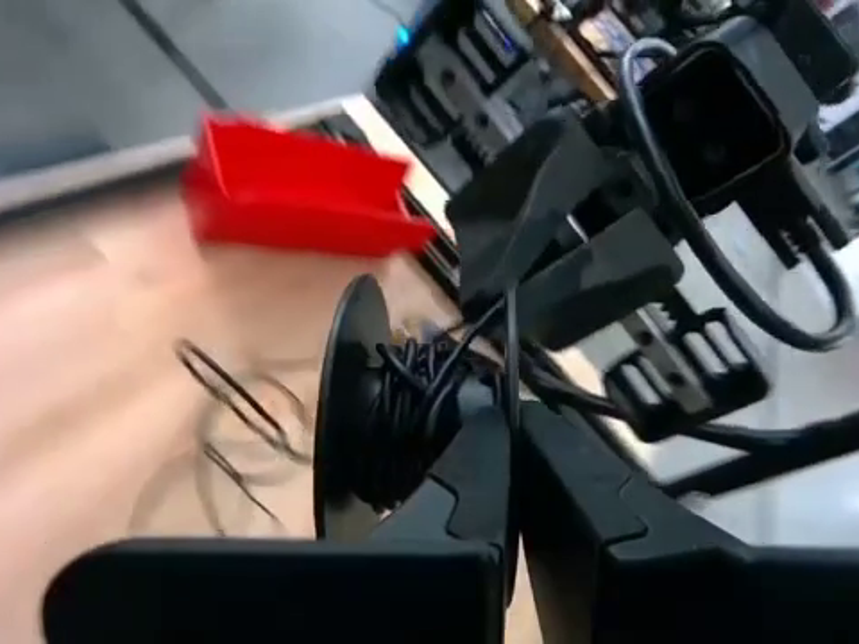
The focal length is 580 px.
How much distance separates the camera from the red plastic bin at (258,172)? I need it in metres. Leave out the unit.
0.65
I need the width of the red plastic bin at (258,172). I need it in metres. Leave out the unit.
0.13
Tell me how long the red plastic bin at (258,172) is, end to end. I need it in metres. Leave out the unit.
0.28
